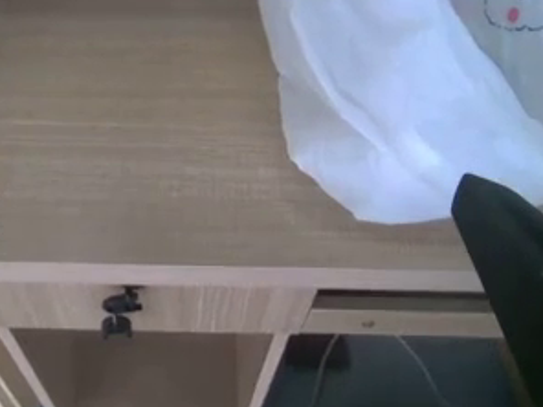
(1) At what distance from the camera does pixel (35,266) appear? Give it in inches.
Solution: I'd say 15.5 inches.
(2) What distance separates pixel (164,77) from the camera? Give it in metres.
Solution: Approximately 0.515 metres.
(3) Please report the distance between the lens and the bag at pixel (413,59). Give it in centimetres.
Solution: That's 41.5 centimetres.
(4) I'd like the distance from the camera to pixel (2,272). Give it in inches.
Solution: 15.7 inches.
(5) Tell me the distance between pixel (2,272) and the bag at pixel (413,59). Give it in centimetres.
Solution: Best guess: 30.9 centimetres.
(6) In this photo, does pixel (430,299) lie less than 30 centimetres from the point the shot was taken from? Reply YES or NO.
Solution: NO
